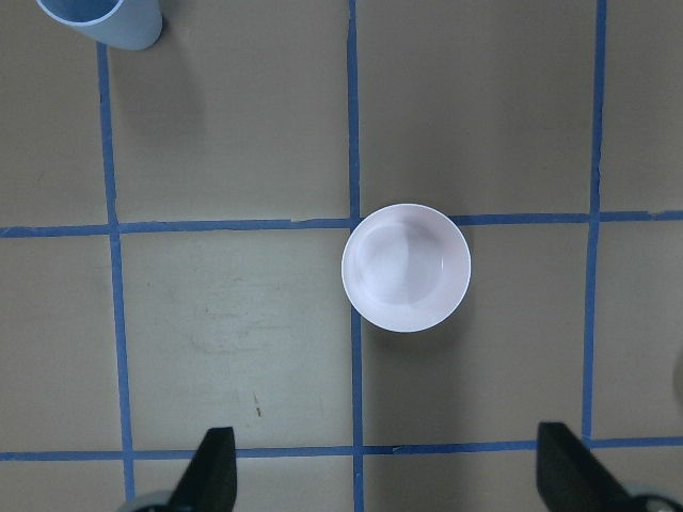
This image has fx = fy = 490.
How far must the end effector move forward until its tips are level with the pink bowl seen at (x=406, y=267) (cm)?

33.9 centimetres

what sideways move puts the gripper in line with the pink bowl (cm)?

4.7 centimetres to the right

